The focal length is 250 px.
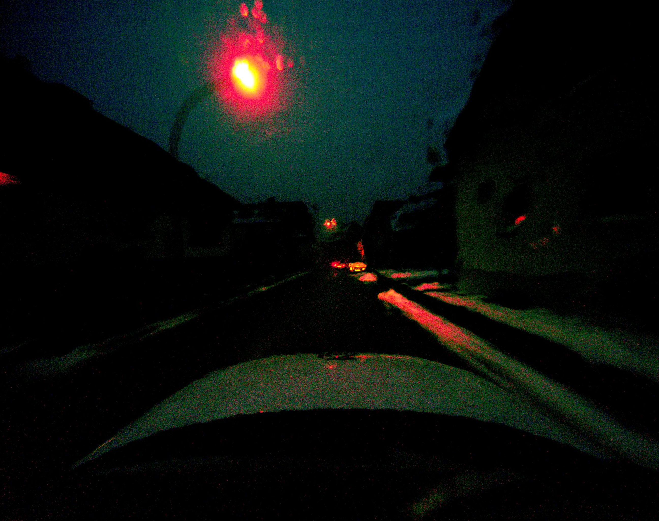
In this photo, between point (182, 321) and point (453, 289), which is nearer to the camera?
point (182, 321)

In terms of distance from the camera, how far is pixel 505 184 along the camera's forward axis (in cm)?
707

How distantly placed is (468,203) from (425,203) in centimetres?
1894

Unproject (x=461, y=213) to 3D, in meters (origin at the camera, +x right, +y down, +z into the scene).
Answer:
(4.58, -1.60, 8.83)

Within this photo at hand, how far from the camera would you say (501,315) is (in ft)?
17.9

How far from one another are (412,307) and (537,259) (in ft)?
10.8

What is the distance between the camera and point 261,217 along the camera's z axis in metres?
35.9

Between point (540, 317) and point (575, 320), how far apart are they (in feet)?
1.83

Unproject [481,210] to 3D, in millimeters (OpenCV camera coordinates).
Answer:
(4729, -1545, 7894)

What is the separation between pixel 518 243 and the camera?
6722mm

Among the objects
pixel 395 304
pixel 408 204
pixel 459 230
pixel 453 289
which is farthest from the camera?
pixel 408 204

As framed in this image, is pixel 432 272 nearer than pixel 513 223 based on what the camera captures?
No

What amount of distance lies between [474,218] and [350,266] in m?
16.9

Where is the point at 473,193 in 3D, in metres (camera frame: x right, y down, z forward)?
(4.65, -2.16, 8.22)

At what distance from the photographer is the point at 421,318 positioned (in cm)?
585

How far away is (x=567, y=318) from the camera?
4.94 m

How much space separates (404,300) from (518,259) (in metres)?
3.34

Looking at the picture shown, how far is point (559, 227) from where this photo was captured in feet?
18.6

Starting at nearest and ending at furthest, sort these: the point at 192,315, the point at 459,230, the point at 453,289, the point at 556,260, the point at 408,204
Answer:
the point at 556,260
the point at 192,315
the point at 459,230
the point at 453,289
the point at 408,204

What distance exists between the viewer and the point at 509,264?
7.03 metres

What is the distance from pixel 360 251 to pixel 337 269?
50.2ft

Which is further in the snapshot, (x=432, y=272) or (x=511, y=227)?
(x=432, y=272)

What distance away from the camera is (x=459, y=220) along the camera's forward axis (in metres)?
8.99
